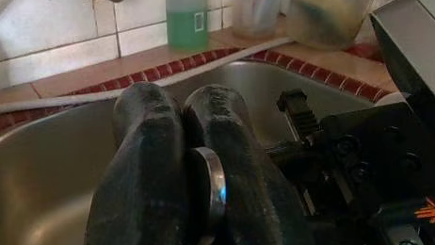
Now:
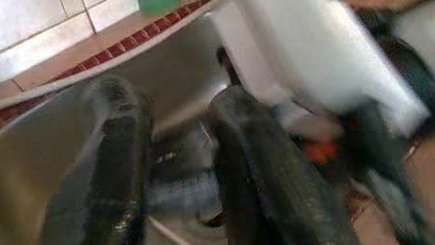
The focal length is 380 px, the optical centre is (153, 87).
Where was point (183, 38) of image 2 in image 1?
[204, 81]
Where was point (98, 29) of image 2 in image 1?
[123, 54]
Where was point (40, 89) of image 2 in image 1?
[58, 99]
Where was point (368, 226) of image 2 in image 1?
out of view
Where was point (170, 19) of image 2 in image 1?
[196, 60]
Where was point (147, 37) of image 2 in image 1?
[170, 72]
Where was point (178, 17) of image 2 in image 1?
[204, 60]
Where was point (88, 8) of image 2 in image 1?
[120, 31]
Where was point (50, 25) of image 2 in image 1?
[79, 40]
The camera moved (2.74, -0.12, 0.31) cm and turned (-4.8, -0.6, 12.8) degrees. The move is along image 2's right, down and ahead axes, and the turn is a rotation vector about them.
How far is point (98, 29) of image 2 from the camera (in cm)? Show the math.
Same point in image 1: (123, 54)
Lens distortion: small
Corrected for the turn = (123, 54) rotated by (4.8, 0.6, -12.8) degrees = (117, 29)
Disparity in x = 117 - 98 = 19 px
Pixels from centre = 117 - 153 = -36 px
Depth = (focal length · move right - pixels from centre · move ahead) / disparity = (380 · 2.74 - (-36) · 0.31) / 19 = (1041.2 - (-11.16)) / 19 = 1052.36 / 19 = 55.4 cm
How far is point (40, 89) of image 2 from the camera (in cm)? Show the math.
Same point in image 1: (58, 99)
Lens distortion: small
Corrected for the turn = (58, 99) rotated by (4.8, 0.6, -12.8) degrees = (64, 88)
Disparity in x = 64 - 40 = 24 px
Pixels from centre = 64 - 153 = -89 px
Depth = (focal length · move right - pixels from centre · move ahead) / disparity = (380 · 2.74 - (-89) · 0.31) / 24 = (1041.2 - (-27.59)) / 24 = 1068.79 / 24 = 44.5 cm
